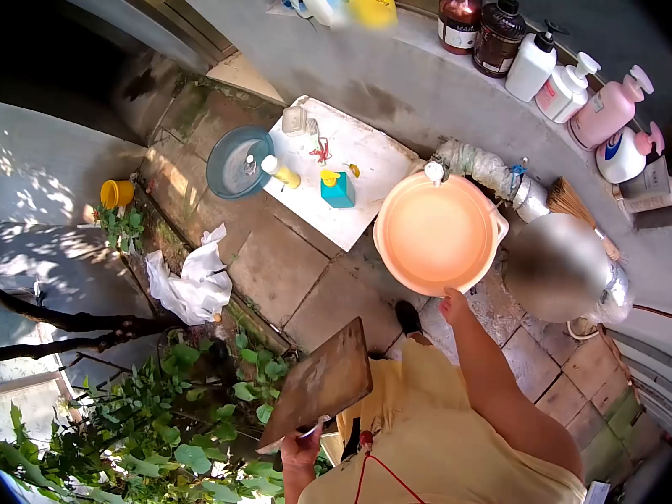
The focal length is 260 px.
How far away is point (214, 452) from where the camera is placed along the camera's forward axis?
2.357 feet

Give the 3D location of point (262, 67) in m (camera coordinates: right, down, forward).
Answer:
(-0.365, -0.932, 1.017)

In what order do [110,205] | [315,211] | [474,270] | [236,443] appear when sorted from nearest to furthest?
[474,270]
[315,211]
[236,443]
[110,205]

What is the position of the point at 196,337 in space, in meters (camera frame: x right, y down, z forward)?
(-0.987, 0.598, 1.559)

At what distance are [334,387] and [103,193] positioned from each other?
2402 millimetres

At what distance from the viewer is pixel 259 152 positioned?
3.389ft

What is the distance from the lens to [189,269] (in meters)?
1.484

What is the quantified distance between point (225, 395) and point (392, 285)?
1.284 metres

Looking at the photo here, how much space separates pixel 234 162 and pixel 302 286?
737 millimetres

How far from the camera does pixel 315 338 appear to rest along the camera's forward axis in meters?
1.366

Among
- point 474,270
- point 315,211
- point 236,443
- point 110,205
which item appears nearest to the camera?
point 474,270

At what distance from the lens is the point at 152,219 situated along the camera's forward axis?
1668 millimetres

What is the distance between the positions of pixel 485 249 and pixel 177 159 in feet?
7.046

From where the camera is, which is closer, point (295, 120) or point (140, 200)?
point (295, 120)

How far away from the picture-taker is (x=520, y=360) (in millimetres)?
1058

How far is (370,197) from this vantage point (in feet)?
3.003

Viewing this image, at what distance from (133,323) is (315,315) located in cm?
109.9

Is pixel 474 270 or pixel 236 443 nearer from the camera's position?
pixel 474 270

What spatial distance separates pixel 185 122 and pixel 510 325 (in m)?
2.696

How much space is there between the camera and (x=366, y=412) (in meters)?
0.523

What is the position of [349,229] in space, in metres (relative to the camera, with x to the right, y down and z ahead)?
(0.049, -0.082, 0.931)

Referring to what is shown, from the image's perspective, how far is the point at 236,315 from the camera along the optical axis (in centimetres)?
140.2
